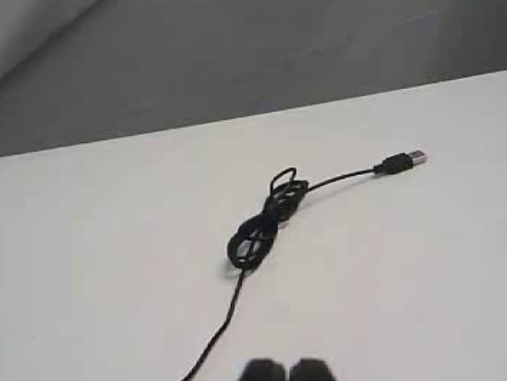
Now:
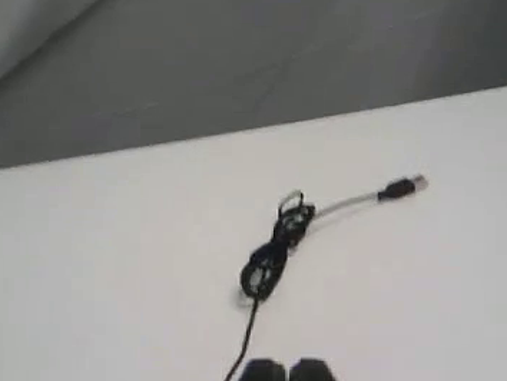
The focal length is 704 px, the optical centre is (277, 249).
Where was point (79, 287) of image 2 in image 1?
[61, 263]
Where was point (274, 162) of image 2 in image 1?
[268, 144]
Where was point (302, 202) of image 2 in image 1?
[295, 177]
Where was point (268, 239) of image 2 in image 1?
[258, 213]
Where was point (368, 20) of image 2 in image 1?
[370, 23]
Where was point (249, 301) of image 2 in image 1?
[236, 272]
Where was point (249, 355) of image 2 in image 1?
[234, 324]
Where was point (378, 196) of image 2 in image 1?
[375, 171]
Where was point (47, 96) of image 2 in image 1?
[46, 98]
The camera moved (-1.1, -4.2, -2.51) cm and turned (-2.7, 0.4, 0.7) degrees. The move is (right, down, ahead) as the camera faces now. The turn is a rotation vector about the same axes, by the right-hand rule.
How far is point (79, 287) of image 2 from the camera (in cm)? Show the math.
Match in image 1: (61, 263)
Lens distortion: small
Corrected for the turn = (61, 263) rotated by (2.7, -0.4, -0.7) degrees = (56, 232)
Parallax in y = 232 - 287 = -55 px
Pixels from centre = 232 - 249 = -17 px
Depth = (focal length * move down - pixels from centre * move ahead) / parallax = (704 * (-4.2) - (-17) * (-2.51)) / (-55) = (-2956.8 - 42.67) / (-55) = -2999.47 / (-55) = 54.5 cm
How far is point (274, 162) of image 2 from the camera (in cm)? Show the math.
Match in image 1: (268, 144)
Lens distortion: small
Corrected for the turn = (268, 144) rotated by (2.7, -0.4, -0.7) degrees = (261, 110)
Parallax in y = 110 - 162 = -52 px
Pixels from centre = 110 - 249 = -139 px
Depth = (focal length * move down - pixels from centre * move ahead) / parallax = (704 * (-4.2) - (-139) * (-2.51)) / (-52) = (-2956.8 - 348.89) / (-52) = -3305.69 / (-52) = 63.6 cm
